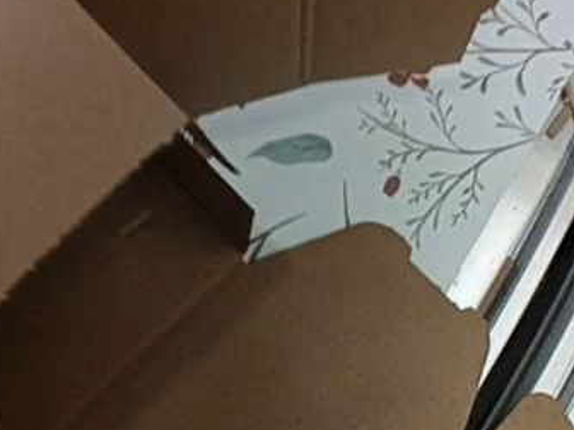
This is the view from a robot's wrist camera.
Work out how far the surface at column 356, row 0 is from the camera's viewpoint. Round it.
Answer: Around 17 cm
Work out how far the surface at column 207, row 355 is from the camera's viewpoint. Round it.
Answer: Around 19 cm
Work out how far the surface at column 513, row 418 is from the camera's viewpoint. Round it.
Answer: Around 19 cm
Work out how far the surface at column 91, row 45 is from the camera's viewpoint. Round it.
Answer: Around 10 cm
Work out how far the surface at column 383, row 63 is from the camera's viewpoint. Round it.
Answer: Around 21 cm
